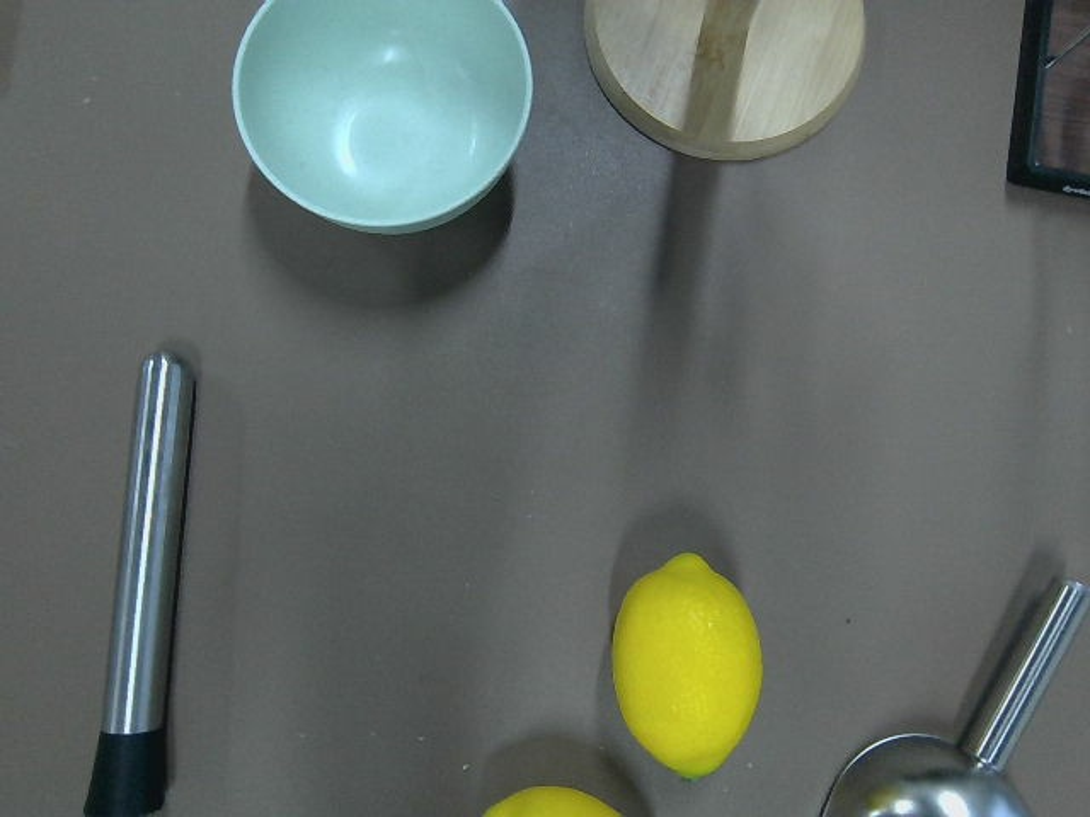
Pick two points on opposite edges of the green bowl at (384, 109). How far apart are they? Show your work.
Actual size ≈ 12.9 cm
Opposite edges: (235, 116), (527, 116)
Size in the image = 527 - 235 = 292 px
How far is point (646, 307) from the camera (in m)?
0.40
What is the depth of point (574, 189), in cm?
40.8
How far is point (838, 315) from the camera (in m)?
0.40
